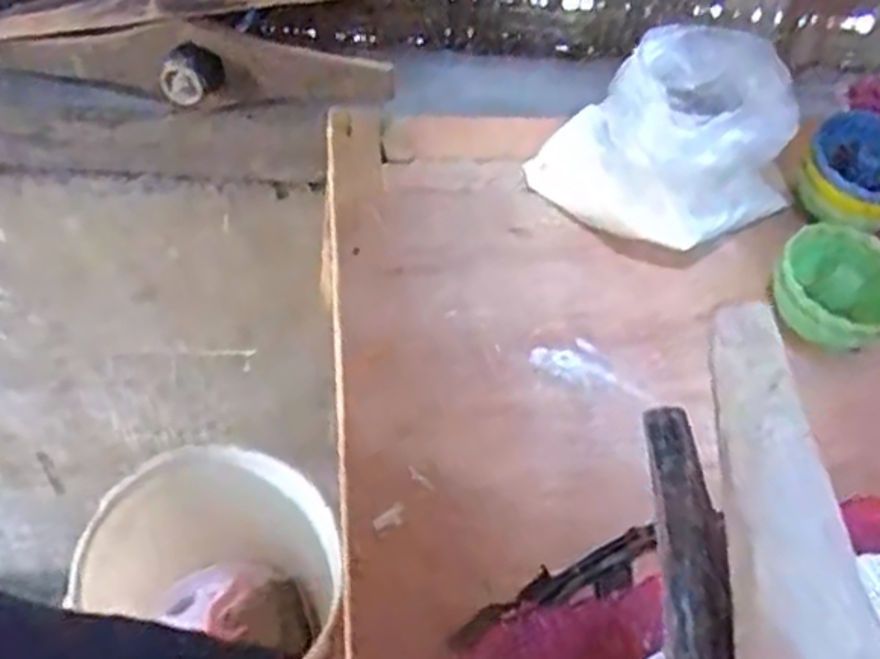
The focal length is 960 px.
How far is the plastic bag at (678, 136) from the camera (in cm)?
51.1
